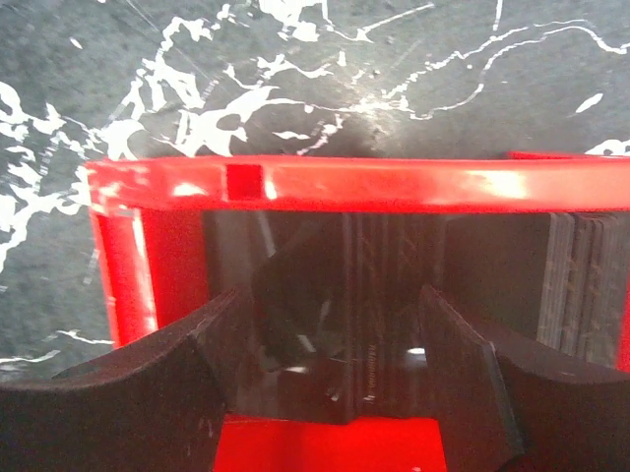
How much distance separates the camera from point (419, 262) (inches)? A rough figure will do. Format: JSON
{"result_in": 6}
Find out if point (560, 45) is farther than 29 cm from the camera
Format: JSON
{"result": false}
